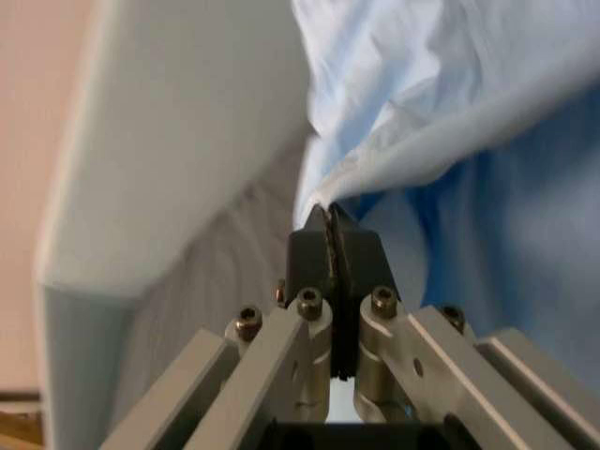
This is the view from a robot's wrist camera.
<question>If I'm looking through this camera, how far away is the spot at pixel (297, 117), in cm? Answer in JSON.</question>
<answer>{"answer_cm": 58.7}</answer>
